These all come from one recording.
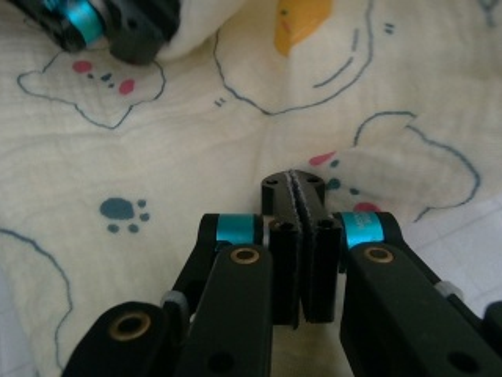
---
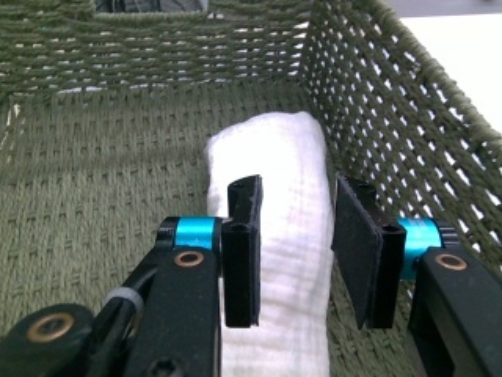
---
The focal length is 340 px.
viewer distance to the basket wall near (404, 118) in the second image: 18.1 cm
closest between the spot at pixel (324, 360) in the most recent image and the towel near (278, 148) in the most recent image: the spot at pixel (324, 360) in the most recent image
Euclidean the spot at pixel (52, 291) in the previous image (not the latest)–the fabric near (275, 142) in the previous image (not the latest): 8.1 cm
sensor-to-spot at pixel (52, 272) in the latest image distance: 20.4 cm
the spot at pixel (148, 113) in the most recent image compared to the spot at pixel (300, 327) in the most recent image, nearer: the spot at pixel (300, 327) in the most recent image
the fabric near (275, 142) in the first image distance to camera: 11.6 cm
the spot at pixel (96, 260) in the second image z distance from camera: 21.0 cm
